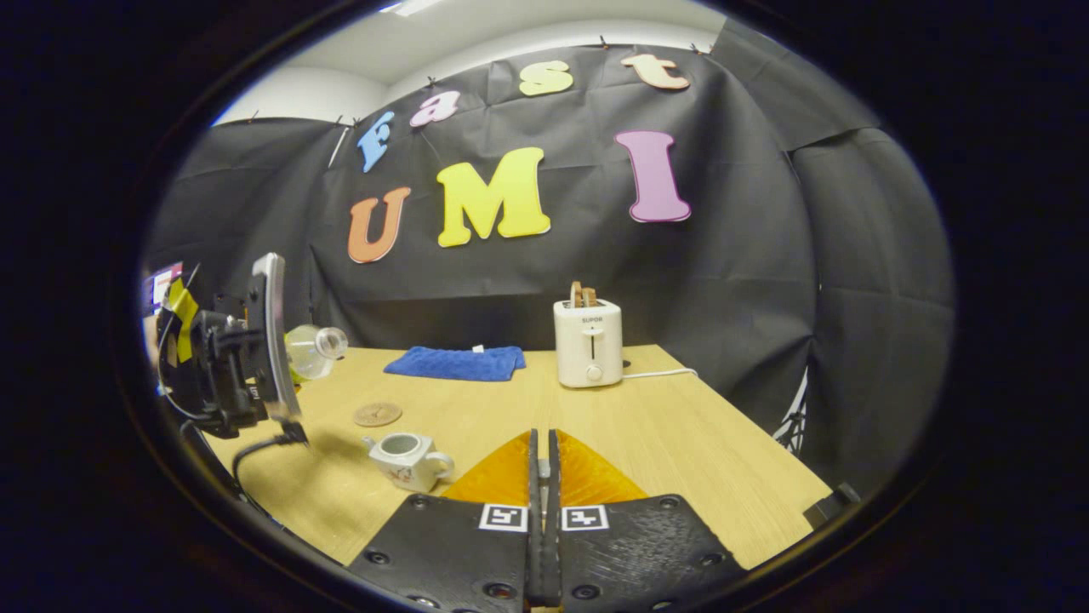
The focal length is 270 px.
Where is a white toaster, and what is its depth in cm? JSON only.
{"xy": [588, 324], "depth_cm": 47.1}
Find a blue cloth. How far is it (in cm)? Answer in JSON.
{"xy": [425, 363], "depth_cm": 63.6}
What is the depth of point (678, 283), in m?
0.64
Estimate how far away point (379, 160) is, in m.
0.80
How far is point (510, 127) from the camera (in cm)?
67.7
